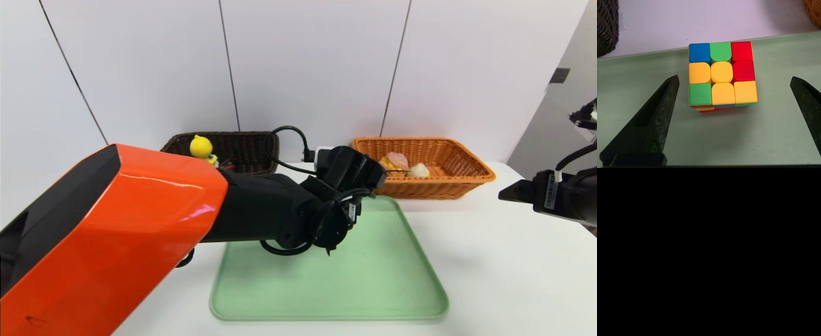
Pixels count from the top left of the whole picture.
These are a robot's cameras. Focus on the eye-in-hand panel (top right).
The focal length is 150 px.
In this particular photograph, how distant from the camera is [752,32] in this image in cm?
19.8

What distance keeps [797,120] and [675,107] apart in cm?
14.1

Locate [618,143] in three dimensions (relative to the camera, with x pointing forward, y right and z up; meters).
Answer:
(0.068, -0.039, -0.026)

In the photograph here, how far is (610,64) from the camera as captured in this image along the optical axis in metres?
0.195

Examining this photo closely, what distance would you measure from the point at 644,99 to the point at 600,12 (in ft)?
0.331

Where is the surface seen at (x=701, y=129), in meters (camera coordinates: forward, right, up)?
(0.169, -0.008, -0.050)

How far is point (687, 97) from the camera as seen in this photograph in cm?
18.0

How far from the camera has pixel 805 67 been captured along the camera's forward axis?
0.177 metres

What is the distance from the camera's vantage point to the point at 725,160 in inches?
6.22

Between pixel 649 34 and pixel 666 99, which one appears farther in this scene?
pixel 649 34

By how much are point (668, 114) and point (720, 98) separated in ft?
0.136

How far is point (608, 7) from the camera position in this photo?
19.0 centimetres

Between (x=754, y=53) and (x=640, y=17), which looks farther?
(x=640, y=17)

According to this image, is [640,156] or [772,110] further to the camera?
[772,110]

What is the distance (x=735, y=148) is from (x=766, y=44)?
133 millimetres

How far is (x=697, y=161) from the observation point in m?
0.160

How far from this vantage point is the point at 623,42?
209 mm
